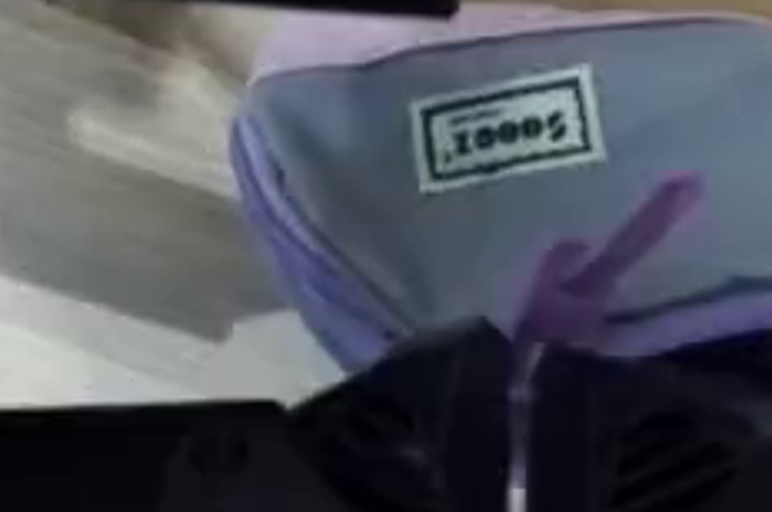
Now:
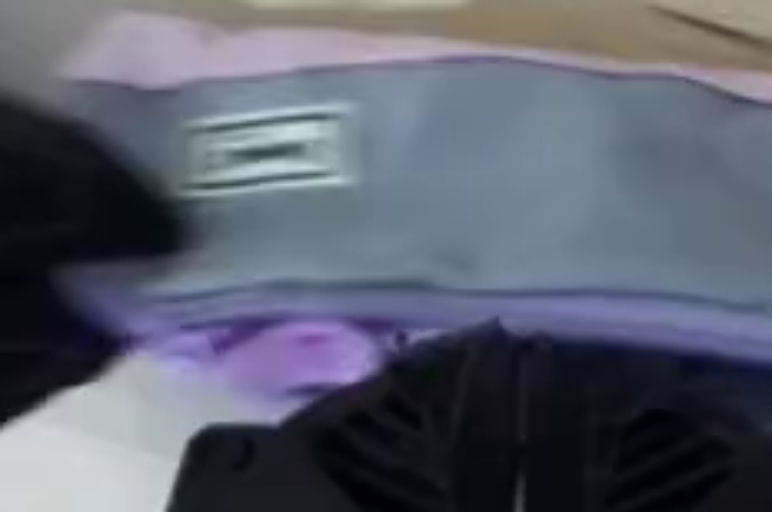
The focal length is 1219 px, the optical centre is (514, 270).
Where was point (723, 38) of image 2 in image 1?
out of view
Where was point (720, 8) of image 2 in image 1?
out of view
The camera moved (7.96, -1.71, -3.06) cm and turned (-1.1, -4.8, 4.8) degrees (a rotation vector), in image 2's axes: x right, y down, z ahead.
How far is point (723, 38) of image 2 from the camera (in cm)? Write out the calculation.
Same point in image 1: out of view, so can't triangulate
Estimated depth ≈ 31.4 cm
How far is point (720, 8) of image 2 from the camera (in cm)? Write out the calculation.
Same point in image 1: out of view, so can't triangulate
Estimated depth ≈ 31.1 cm
